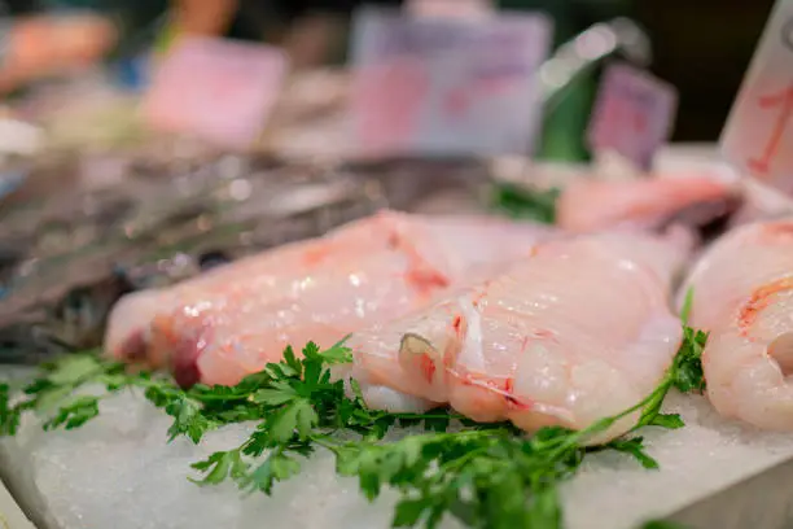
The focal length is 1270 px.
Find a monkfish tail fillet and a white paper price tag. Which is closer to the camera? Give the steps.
Monkfish tail fillet: pixel (311, 293), depth ≈ 64.8 cm
White paper price tag: pixel (446, 82), depth ≈ 95.7 cm
Compare the depths: 64.8 < 95.7
Answer: monkfish tail fillet
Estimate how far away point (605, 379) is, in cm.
57.1
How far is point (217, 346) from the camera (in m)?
0.625
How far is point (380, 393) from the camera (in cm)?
59.3
